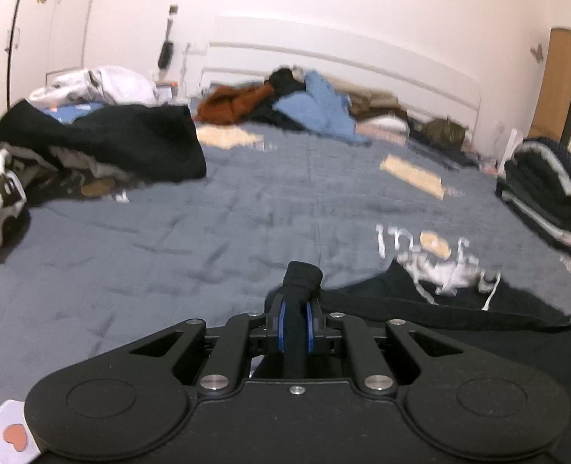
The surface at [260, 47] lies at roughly 52.6in from the camera.
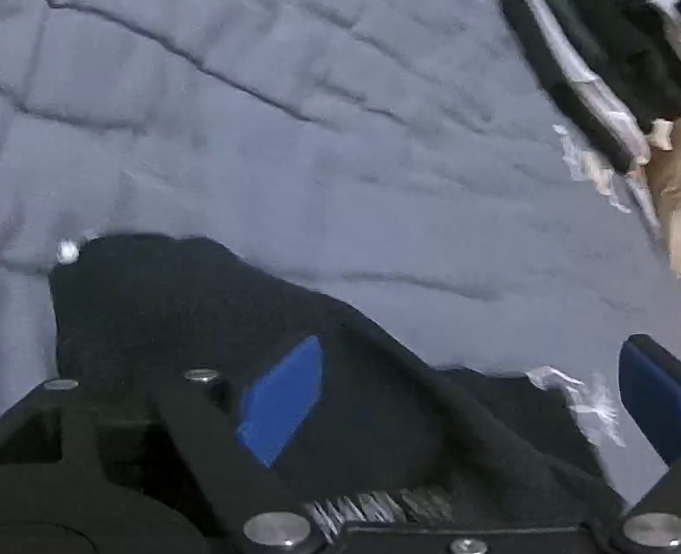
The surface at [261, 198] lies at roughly 10.0in from the camera.
